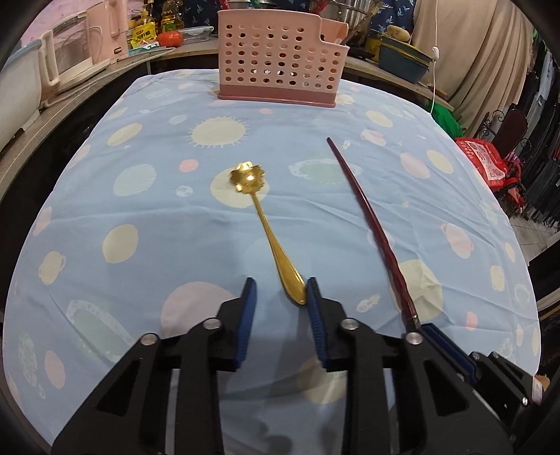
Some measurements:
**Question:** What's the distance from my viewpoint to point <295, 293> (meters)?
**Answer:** 0.123 meters.

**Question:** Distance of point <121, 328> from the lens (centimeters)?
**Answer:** 9.6 centimeters.

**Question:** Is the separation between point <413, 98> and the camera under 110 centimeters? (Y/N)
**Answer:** Y.

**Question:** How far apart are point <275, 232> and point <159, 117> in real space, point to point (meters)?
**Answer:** 0.242 meters.

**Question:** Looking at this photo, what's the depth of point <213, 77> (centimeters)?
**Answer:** 34.0 centimeters.

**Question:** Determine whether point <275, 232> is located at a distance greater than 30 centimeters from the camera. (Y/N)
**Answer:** N.

